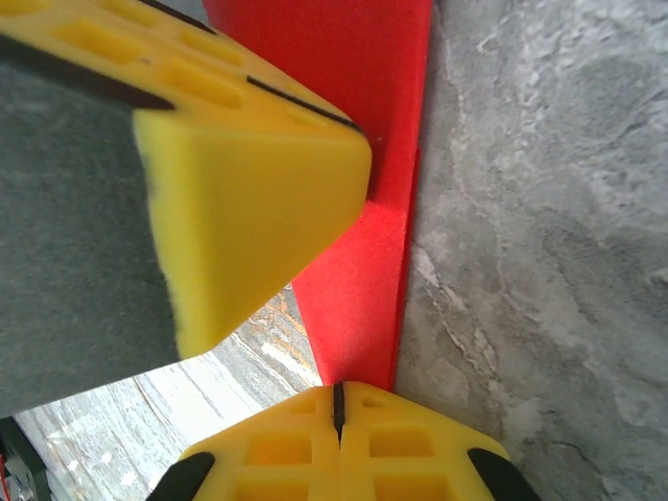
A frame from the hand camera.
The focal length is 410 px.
Looking down the gripper's axis, the fingertips are behind the red sheet near (356, 51) by 0.8 centimeters.
The in-plane displacement between the gripper axis and the red sheet near (356, 51) amounts to 0.3 centimeters right and 7.3 centimeters up.
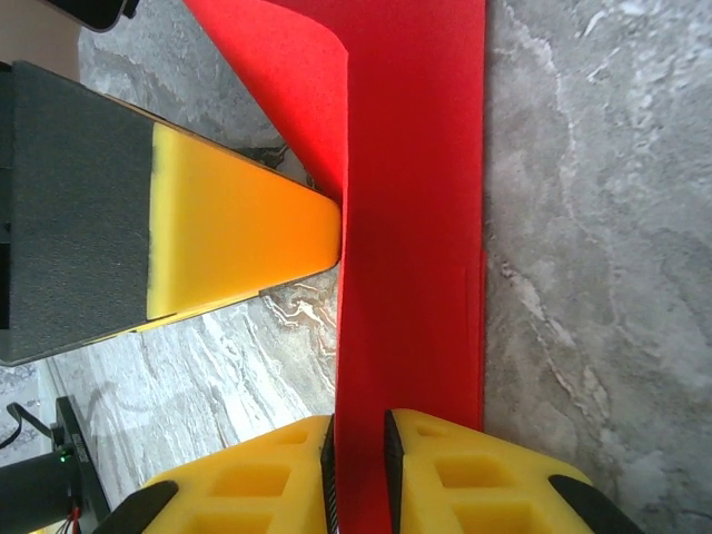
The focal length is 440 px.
Looking down the gripper's axis, the fingertips are behind the red sheet near (369, 83) by 1.8 centimeters.
The in-plane displacement between the gripper axis and the red sheet near (369, 83) amounts to 0.1 centimeters right and 6.8 centimeters up.
